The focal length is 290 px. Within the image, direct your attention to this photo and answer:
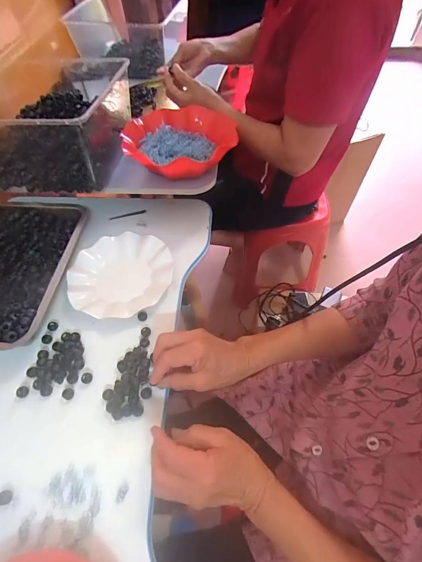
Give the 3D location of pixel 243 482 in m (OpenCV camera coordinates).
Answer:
(0.035, 0.218, 0.314)

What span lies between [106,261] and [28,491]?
13.95 inches

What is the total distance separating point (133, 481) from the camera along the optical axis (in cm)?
35.9

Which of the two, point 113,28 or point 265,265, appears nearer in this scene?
point 113,28

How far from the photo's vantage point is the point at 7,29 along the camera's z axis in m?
1.054

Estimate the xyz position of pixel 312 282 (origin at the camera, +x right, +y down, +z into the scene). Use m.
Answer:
(0.376, 0.005, 1.090)

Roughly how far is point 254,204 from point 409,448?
63.5 cm

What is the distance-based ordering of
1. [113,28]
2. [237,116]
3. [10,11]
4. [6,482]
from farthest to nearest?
1. [10,11]
2. [113,28]
3. [237,116]
4. [6,482]

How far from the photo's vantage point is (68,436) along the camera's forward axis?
389mm

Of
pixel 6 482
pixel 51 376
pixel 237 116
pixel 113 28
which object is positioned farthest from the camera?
pixel 113 28

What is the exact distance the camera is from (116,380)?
0.423m

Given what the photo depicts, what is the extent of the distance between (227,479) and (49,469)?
0.765 feet

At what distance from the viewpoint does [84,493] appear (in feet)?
1.160

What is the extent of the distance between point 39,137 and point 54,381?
0.503 meters

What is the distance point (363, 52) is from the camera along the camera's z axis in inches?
24.59

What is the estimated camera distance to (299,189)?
768mm

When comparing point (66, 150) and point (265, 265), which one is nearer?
point (66, 150)

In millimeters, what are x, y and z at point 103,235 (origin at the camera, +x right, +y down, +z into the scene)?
(-212, -89, 576)

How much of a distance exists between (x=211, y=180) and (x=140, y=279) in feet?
0.774

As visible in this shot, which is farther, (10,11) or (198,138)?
(10,11)

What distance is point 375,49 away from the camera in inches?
24.66

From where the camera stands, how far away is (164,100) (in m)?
0.784

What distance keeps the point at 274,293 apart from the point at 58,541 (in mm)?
713
